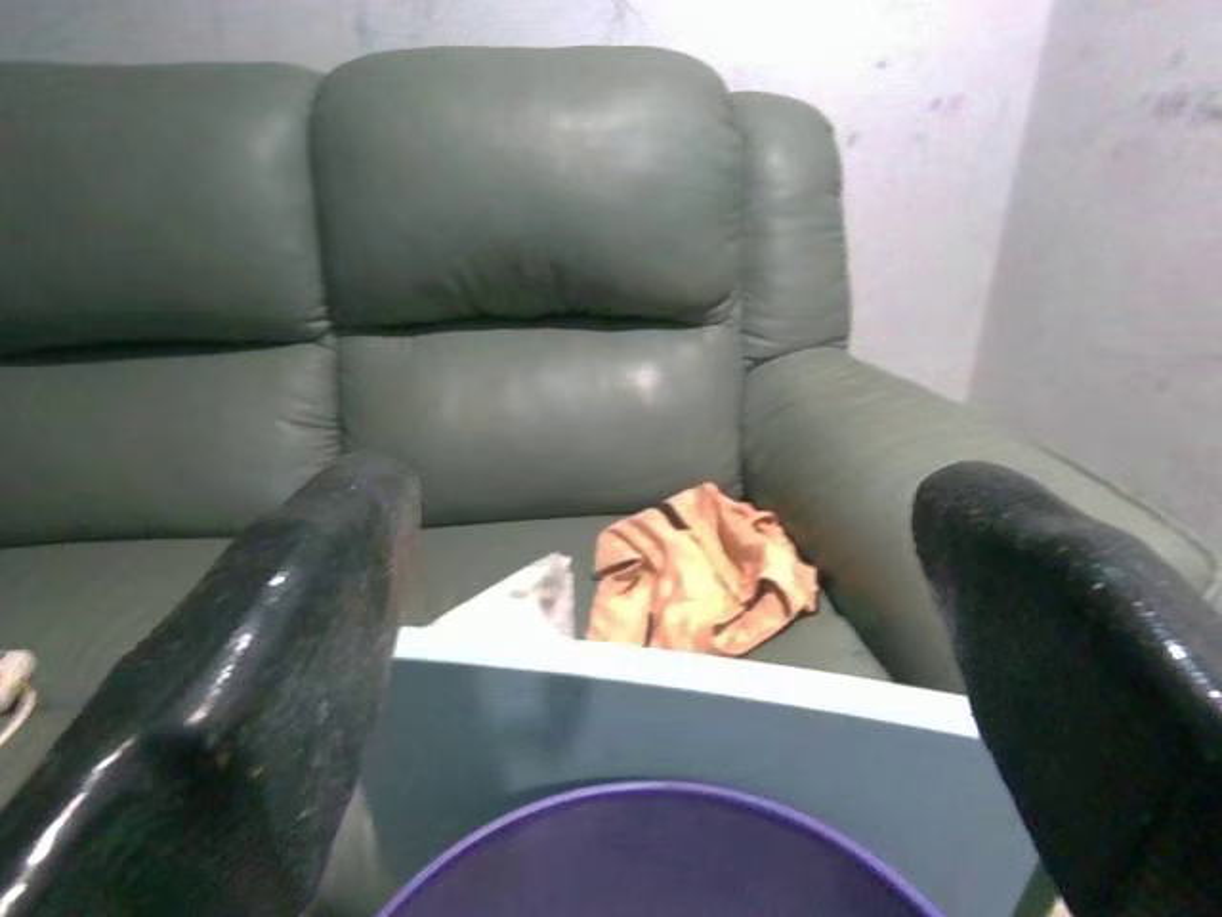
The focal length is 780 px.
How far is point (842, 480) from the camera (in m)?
0.83
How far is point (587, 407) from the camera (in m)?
0.96
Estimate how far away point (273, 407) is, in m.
0.95
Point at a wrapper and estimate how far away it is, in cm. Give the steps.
Position in the image: (692, 566)
Endpoints: (596, 556), (818, 581)
Span in the image = sqrt((818 - 596)**2 + (581 - 556)**2) = 223 px
True span ~ 23.6 cm
Depth = focal length * true span / span in the image = 780 * 23.6 / 223 = 82.5 cm
